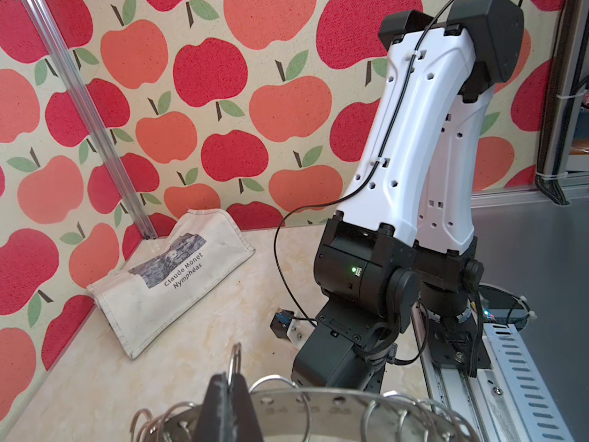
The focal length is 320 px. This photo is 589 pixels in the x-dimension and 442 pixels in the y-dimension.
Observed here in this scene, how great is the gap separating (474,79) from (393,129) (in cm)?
10.7

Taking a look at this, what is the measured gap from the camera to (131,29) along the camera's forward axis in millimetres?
658

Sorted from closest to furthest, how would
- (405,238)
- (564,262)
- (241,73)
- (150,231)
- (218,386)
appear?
(218,386) → (405,238) → (564,262) → (241,73) → (150,231)

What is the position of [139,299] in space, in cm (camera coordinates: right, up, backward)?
(-32.2, -15.4, -60.7)

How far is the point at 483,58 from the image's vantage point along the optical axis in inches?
12.85

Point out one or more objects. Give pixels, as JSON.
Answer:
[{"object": "keyring", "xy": [319, 408]}]

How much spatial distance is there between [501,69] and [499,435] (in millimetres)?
388

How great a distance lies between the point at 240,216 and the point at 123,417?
1.806ft

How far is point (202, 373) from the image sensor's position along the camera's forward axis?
0.549 metres

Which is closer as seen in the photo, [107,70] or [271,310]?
[271,310]

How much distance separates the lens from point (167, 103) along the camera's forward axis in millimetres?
751

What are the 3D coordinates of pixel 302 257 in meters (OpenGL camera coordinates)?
(0.010, -0.077, -0.742)

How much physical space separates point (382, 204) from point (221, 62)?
0.559 m

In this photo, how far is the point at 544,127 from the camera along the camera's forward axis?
732 millimetres

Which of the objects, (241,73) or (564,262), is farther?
(241,73)

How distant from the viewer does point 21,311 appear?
1.875 feet

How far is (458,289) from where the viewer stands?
50.7 centimetres

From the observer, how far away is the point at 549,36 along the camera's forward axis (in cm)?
65.2
